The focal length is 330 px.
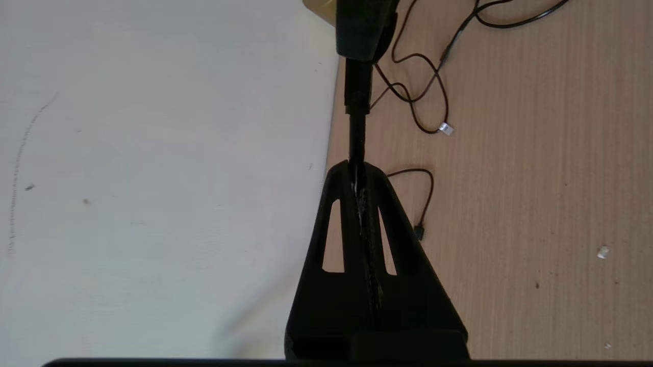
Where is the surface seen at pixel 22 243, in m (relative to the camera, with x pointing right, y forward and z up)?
(-0.284, 0.313, -0.056)

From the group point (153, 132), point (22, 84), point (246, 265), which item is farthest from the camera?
point (246, 265)

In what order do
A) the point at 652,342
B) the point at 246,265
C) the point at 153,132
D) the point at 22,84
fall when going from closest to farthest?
the point at 652,342 < the point at 22,84 < the point at 153,132 < the point at 246,265

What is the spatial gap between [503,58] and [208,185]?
40.0 cm

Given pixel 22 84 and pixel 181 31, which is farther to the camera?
pixel 181 31

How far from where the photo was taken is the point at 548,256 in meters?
0.330

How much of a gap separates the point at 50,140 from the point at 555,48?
1.755 feet

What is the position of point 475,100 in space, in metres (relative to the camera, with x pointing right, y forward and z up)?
(0.188, 0.415, 0.105)

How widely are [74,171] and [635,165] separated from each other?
0.538 metres

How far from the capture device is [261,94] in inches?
19.60

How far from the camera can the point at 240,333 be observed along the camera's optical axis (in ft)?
1.533

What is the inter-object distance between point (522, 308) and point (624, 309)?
0.265 feet

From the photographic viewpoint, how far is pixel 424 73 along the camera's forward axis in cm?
47.8

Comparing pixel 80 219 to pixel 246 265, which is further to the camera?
pixel 246 265

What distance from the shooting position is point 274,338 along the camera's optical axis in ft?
1.673

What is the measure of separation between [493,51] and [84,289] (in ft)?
1.761

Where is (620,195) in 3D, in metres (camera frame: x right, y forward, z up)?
(0.269, 0.300, -0.011)

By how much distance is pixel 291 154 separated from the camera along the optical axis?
536 millimetres

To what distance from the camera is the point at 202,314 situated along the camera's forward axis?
0.429 m

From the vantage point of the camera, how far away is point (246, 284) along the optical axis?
47.4 cm

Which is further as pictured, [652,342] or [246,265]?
[246,265]

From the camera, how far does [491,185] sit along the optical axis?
382mm

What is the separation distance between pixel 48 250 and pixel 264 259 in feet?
0.832
